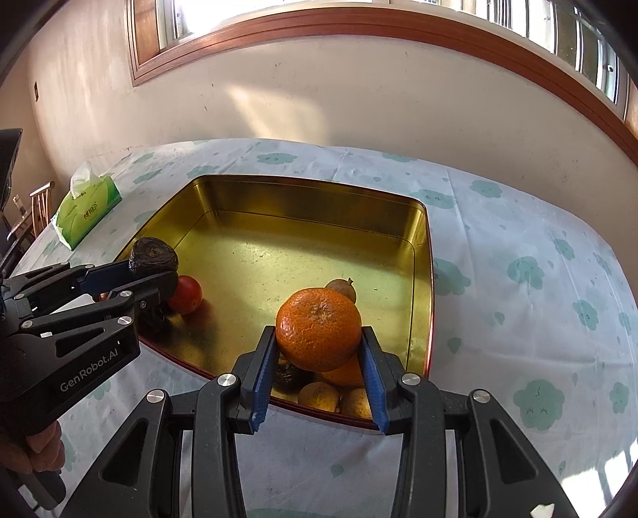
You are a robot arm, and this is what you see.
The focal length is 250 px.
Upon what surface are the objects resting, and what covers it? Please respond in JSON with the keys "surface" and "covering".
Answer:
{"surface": "table", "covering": "patterned tablecloth"}
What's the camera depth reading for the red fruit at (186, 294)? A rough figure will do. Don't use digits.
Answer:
One hundred sixty-five millimetres
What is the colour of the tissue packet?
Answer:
The tissue packet is green.
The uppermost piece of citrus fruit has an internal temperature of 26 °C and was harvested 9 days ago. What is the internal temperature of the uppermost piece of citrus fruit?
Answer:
Its internal temperature is 26 °C.
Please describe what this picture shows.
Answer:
The picture shows black gripper jaws holding an orange above a gold-coloured tray containing other fruit, on a table covered with a patterned cloth beside a curved wall with windows.
